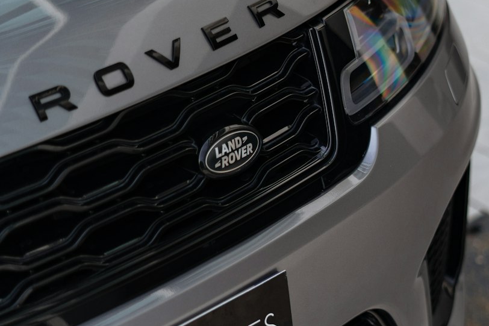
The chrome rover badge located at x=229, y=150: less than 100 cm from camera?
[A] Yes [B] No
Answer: [B]
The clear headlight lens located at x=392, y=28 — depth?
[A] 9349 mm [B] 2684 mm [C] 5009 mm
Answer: [B]
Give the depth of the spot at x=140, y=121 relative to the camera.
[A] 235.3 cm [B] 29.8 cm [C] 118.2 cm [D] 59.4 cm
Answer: [A]
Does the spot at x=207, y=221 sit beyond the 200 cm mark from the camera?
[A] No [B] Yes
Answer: [B]
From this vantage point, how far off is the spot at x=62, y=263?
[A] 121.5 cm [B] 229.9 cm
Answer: [B]
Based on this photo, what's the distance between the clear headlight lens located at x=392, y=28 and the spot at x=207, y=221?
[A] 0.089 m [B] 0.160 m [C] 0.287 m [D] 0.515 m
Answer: [D]
